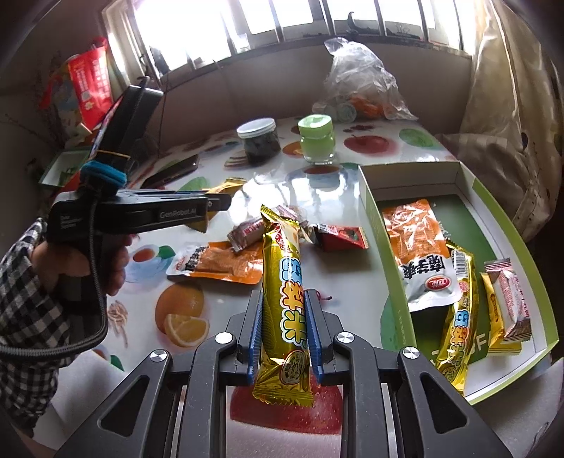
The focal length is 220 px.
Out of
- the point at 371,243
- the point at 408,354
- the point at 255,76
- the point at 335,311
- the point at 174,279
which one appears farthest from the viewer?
the point at 255,76

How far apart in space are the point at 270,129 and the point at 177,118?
1.434 ft

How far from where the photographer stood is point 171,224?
13.4 centimetres

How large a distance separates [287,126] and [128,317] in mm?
495

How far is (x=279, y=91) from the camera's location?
49.8 cm

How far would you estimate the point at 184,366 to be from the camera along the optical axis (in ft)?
0.211

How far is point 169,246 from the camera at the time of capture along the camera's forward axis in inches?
10.49

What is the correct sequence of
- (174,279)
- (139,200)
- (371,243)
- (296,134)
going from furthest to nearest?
(296,134) > (174,279) > (371,243) > (139,200)

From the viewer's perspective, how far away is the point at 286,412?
0.118 metres

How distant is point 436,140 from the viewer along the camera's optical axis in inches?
12.22

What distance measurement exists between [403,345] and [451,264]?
0.078 m

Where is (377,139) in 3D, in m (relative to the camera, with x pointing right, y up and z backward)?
(0.177, 0.185, -0.341)

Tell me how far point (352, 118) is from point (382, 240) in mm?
373

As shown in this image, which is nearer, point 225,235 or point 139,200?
point 139,200

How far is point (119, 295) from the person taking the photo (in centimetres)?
22.8

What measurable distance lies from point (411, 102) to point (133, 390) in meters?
0.731

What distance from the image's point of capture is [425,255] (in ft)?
0.502

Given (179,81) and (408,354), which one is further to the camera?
(179,81)

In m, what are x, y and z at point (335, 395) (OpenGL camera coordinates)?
(0.038, -0.108, -0.119)

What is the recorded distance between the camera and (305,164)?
1.065 ft

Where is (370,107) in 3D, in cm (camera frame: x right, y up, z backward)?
(19.9, 29.4, -38.8)

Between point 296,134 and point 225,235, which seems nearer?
point 225,235

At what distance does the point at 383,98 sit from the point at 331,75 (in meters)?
0.123
